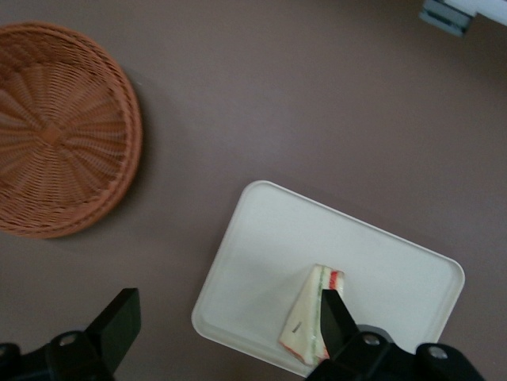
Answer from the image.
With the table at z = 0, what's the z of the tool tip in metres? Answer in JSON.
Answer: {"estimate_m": 0.319}
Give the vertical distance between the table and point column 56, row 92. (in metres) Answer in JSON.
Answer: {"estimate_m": 0.016}
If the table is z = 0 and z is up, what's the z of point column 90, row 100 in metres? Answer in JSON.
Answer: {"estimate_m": 0.018}
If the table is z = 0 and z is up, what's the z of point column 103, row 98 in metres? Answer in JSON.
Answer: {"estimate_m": 0.017}
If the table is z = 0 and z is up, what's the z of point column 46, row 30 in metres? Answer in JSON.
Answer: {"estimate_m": 0.061}
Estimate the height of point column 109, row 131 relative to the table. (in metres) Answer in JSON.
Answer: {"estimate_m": 0.018}
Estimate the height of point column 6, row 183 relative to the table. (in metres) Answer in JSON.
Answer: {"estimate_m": 0.016}
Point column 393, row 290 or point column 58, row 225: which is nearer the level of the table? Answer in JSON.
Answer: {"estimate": "point column 393, row 290"}
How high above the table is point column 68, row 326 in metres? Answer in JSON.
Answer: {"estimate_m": 0.000}
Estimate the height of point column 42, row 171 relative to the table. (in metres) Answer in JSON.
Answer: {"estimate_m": 0.015}
